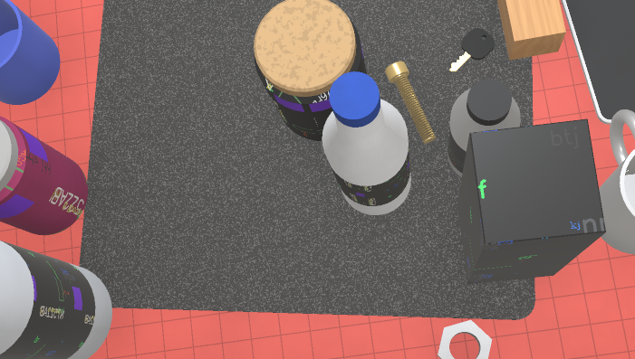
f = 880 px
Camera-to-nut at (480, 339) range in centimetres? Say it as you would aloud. sixty-nine centimetres
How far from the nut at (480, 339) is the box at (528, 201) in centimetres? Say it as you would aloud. twenty-one centimetres
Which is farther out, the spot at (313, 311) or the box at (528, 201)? the spot at (313, 311)
